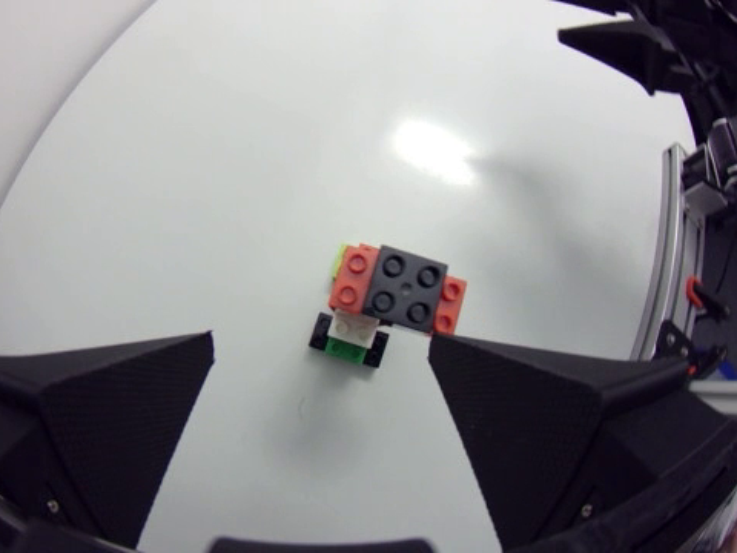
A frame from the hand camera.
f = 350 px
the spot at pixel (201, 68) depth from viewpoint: 0.355 m
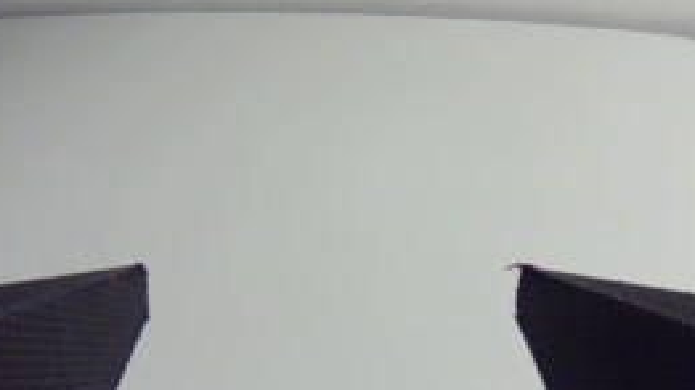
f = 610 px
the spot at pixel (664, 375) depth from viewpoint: 0.068 m
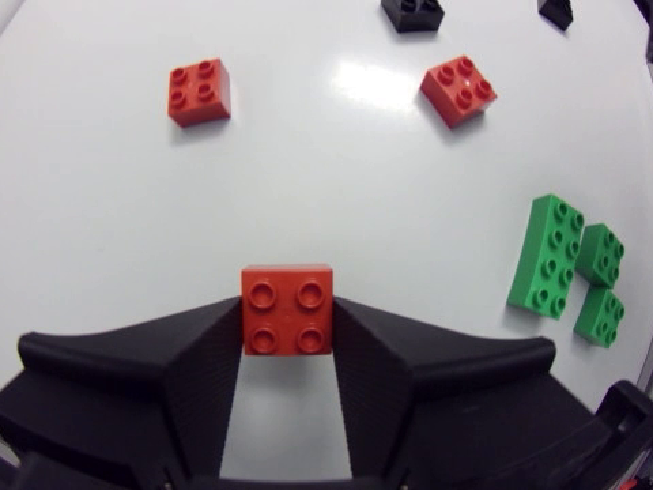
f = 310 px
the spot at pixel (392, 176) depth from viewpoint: 0.155 m
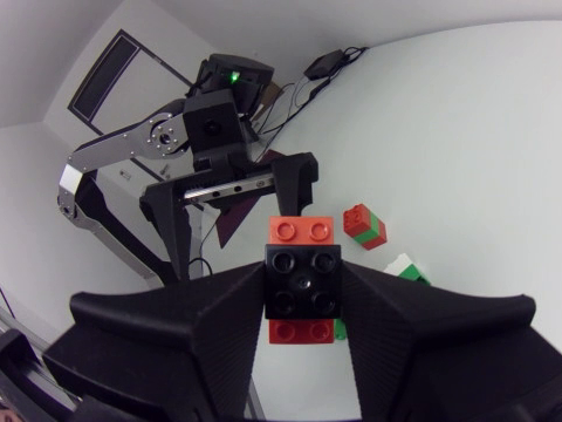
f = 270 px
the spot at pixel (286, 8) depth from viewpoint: 0.933 m
